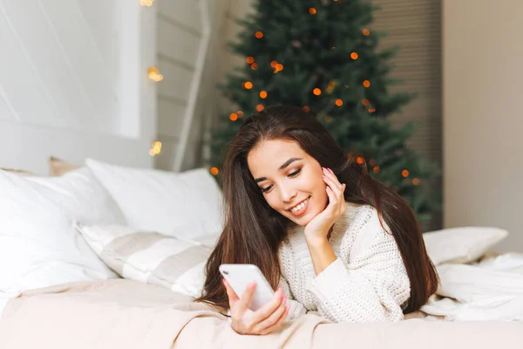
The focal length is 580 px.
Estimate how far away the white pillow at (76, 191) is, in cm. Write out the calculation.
Opposite edges: (26, 178), (126, 223)
Physical size ~ 34.1 cm
Size in pixels = sqrt((126 - 26)**2 + (223 - 178)**2) = 110 px
Depth = focal length * physical size / size in pixels = 580 * 34.1 / 110 = 179.8 cm
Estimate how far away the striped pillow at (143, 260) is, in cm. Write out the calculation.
Opposite edges: (76, 226), (206, 263)
Physical size ~ 37.4 cm
Size in pixels = sqrt((206 - 76)**2 + (263 - 226)**2) = 135 px
Depth = focal length * physical size / size in pixels = 580 * 37.4 / 135 = 160.7 cm
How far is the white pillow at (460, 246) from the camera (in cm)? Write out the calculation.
Opposite edges: (424, 243), (508, 235)
Physical size ~ 26.4 cm
Size in pixels = sqrt((508 - 424)**2 + (243 - 235)**2) = 84 px
Depth = focal length * physical size / size in pixels = 580 * 26.4 / 84 = 182.3 cm
